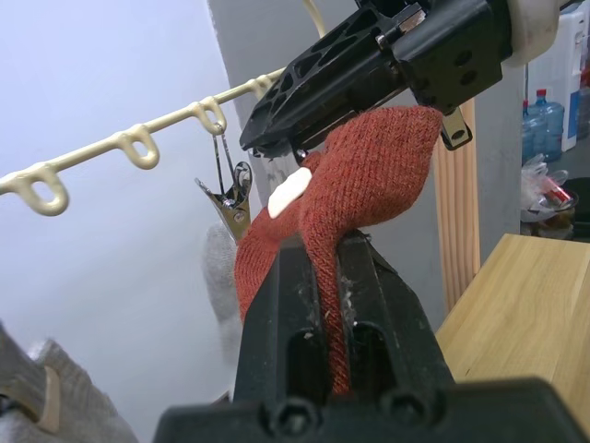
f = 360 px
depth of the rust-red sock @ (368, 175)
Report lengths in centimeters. Approximately 8.4 centimeters.
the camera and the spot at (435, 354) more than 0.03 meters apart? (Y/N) Y.
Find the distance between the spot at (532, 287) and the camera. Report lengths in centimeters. Approximately 37.8 centimeters.
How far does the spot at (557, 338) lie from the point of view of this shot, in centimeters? Approximately 31.3 centimeters.
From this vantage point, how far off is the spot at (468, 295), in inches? Approximately 15.0 inches.
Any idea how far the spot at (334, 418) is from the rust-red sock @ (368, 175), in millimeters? Approximately 51 millimeters.
